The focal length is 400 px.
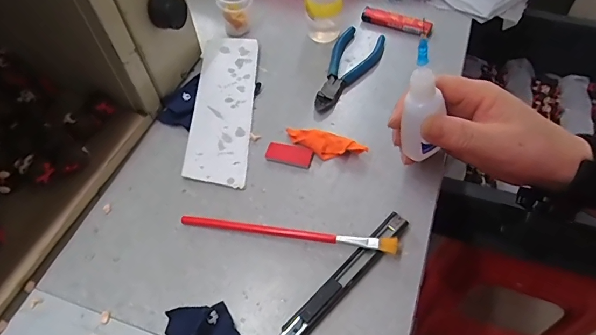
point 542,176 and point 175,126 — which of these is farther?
point 175,126

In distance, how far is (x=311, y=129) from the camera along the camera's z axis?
14.50 inches

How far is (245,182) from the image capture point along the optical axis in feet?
1.120

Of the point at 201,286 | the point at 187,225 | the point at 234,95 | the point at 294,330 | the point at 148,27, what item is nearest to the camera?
the point at 294,330

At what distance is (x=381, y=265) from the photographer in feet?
0.964

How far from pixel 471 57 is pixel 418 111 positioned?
1.812 feet

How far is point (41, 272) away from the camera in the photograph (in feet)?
0.987

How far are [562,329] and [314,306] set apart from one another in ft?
2.234

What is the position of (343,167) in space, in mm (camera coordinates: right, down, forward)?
(40, 0, 351)

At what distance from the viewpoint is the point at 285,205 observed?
328 millimetres

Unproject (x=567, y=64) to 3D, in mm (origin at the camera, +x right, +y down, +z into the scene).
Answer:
(484, -184, 705)

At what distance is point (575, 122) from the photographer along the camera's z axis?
2.154 ft

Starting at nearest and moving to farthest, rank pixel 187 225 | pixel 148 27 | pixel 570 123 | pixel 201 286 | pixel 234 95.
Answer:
pixel 201 286
pixel 187 225
pixel 148 27
pixel 234 95
pixel 570 123

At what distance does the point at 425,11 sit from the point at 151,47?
32.1 centimetres

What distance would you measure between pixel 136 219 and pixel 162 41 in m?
0.166

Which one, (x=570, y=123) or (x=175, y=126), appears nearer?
(x=175, y=126)

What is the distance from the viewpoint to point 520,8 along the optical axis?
525mm

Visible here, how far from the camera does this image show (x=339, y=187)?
0.338 meters

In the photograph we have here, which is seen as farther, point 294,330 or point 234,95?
point 234,95

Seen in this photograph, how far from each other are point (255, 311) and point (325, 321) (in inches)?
1.95

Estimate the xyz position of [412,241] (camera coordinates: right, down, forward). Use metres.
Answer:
(0.089, 0.058, 0.304)

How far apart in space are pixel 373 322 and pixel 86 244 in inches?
8.86

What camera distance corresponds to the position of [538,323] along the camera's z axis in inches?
28.40
